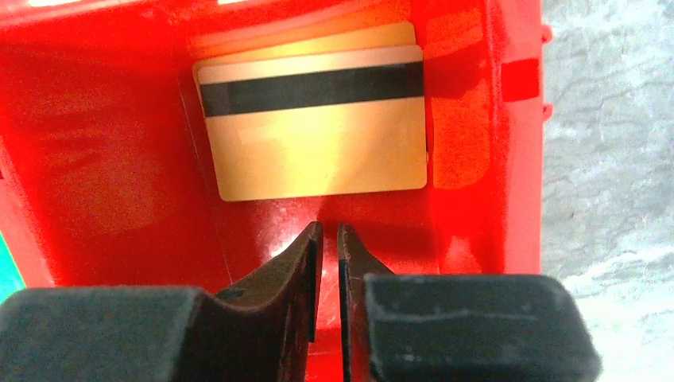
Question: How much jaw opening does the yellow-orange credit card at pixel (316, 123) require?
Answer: approximately 5.4 centimeters

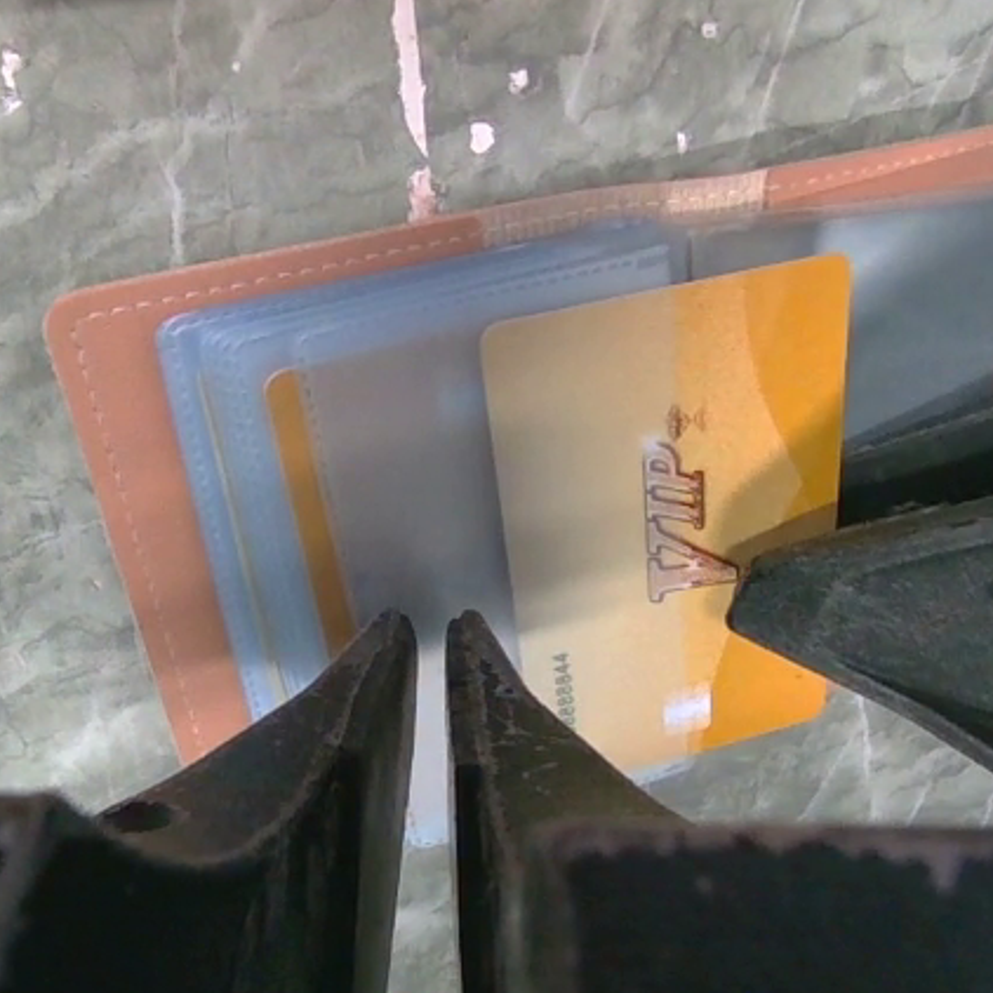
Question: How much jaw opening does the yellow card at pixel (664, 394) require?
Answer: approximately 5.2 centimeters

